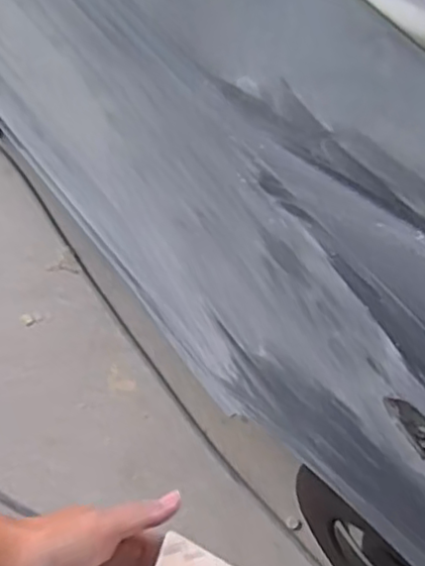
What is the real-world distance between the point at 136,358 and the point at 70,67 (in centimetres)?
83.1

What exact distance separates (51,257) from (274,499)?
0.68m

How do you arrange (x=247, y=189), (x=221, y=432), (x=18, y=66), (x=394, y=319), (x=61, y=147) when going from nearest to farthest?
(x=394, y=319) < (x=247, y=189) < (x=18, y=66) < (x=61, y=147) < (x=221, y=432)

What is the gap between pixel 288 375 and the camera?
2.047 feet

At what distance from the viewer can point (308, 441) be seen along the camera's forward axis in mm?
681

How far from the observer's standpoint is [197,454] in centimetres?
136.0

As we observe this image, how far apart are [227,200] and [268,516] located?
97.1cm

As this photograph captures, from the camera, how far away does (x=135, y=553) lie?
489mm

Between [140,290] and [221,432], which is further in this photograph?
[221,432]

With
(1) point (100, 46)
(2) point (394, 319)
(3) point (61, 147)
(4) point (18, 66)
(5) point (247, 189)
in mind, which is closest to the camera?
(2) point (394, 319)

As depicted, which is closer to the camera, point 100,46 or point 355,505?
point 100,46

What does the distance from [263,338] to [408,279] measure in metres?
0.22

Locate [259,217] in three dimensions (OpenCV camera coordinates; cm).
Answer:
(3.5, -4.9, 50.2)

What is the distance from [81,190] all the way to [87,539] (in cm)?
59.3

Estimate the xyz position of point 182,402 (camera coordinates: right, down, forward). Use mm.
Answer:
(-61, 243, 1371)

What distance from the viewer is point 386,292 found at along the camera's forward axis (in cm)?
44.7

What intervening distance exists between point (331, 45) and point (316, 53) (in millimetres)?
12

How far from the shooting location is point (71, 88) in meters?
0.69

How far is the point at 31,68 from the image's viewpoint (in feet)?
2.55

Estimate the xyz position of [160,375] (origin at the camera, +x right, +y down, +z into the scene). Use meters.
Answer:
(-0.106, 0.189, 1.380)

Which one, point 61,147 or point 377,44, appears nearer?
point 377,44

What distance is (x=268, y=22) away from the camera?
1.430 ft

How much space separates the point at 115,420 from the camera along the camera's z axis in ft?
4.47
